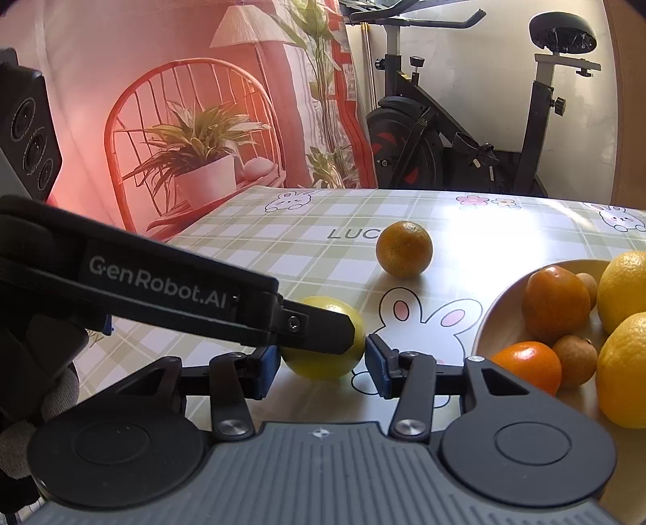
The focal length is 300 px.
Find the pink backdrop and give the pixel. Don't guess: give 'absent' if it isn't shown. (182, 141)
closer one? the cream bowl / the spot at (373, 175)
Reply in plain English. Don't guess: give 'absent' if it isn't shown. Closer: the cream bowl
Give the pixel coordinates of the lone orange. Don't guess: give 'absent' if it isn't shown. (404, 249)
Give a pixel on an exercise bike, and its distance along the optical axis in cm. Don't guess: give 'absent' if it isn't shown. (424, 133), 96 cm
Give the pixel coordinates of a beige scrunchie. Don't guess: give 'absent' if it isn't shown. absent
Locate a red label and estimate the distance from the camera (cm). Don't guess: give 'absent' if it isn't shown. absent
